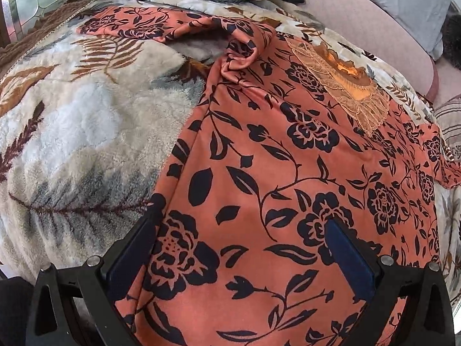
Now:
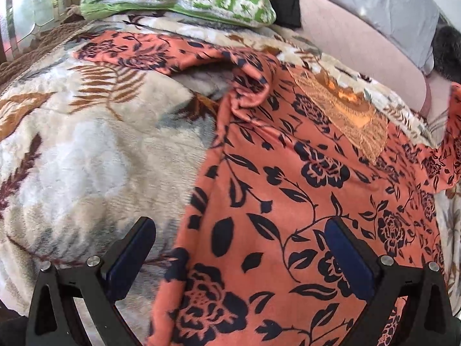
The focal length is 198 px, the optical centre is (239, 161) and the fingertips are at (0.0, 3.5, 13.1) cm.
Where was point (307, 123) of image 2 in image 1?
[300, 90]
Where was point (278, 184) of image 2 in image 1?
[261, 141]
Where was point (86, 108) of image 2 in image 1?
[86, 75]
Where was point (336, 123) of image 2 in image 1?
[332, 92]
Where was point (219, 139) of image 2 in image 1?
[205, 98]
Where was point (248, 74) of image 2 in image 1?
[238, 39]
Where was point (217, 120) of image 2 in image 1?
[206, 81]
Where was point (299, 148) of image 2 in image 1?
[284, 108]
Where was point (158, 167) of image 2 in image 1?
[146, 122]
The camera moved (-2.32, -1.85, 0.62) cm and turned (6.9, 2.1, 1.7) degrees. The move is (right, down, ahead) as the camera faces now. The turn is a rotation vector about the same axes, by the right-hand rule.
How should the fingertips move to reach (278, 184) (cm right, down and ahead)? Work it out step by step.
Match in image 1: (261, 141)
Lens distortion: small
Corrected for the turn = (261, 141) rotated by (-6.9, -2.1, -1.7) degrees = (253, 164)
Shift in x = 253 − 278 = -25 px
Pixels from centre = 253 − 239 = 14 px
Depth = (focal length × move right − pixels from centre × move ahead) ÷ shift = (198 × (-2.32) − 14 × 0.62) ÷ (-25) = (-459.36 − 8.68) ÷ (-25) = -468.04 ÷ (-25) = 18.7 cm
Right of the camera = (x − centre x) × depth ÷ focal length = (278 − 239) × 18.7 ÷ 198 = 3.7 cm
Down from the camera = (y − centre y) × depth ÷ focal length = (184 − 161) × 18.7 ÷ 198 = 2.2 cm
Offset = (right, down, depth) − fingertips = (3.7, 2.2, 18.7) − (0.0, 3.5, 13.1) = (3.7, -1.3, 5.6) cm
Is that point where the fingertips would close? no
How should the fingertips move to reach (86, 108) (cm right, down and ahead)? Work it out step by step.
Match in image 1: (86, 75)
Lens distortion: too large to triangulate
Depth ≈ 16.5 cm
Right of the camera ≈ -16.9 cm
Down from the camera ≈ -5.9 cm
Offset = (right, down, depth) − fingertips = (-16.9, -5.9, 16.5) − (0.0, 3.5, 13.1) = (-16.9, -9.4, 3.4) cm
Is that point where the fingertips would close? no
